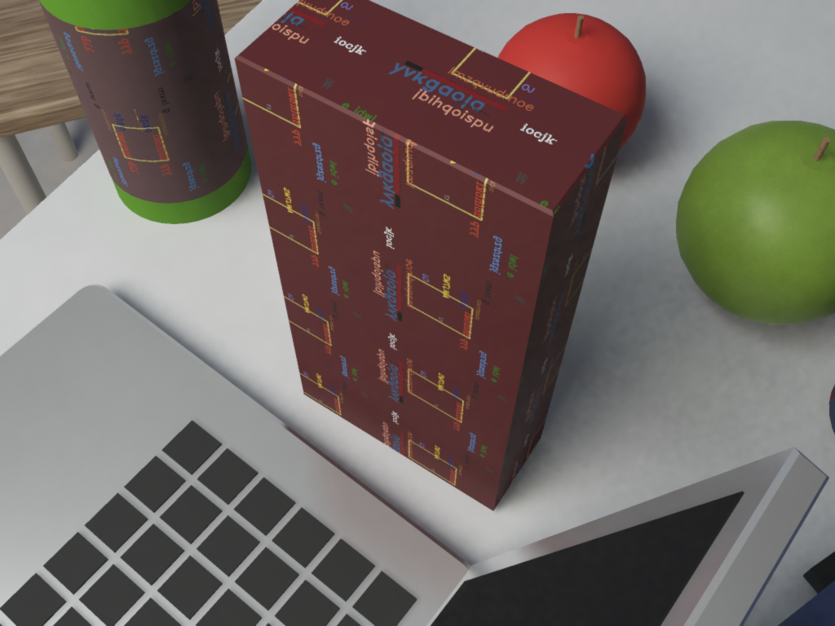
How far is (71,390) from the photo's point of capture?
368 millimetres

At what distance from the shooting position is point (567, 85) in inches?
15.57

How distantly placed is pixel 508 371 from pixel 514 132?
0.254ft

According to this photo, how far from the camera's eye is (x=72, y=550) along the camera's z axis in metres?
0.332

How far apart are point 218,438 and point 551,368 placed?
0.134 m

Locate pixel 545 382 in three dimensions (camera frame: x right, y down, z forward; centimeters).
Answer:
(4.3, 2.3, 31.1)

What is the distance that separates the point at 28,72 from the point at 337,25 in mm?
844

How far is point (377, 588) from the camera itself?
0.325 meters

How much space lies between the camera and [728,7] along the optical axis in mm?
513

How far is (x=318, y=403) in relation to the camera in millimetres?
379

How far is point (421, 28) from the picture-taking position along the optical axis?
0.236 meters

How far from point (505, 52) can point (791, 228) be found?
15.0 centimetres

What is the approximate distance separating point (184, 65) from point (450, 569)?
0.704 ft

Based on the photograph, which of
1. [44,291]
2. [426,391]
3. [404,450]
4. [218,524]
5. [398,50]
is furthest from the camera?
[44,291]

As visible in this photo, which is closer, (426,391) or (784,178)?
(426,391)

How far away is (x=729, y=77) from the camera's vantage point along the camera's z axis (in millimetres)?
483

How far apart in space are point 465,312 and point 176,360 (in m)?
0.163

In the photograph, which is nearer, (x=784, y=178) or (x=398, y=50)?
(x=398, y=50)

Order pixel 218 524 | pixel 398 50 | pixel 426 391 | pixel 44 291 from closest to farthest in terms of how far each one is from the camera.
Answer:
1. pixel 398 50
2. pixel 426 391
3. pixel 218 524
4. pixel 44 291

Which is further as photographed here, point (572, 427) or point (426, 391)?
point (572, 427)

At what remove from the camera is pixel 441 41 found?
0.766 feet

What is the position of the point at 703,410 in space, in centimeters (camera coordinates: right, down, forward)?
(11.6, 4.0, 37.8)

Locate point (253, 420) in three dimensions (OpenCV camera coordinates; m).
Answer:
(-0.064, 0.042, 0.361)
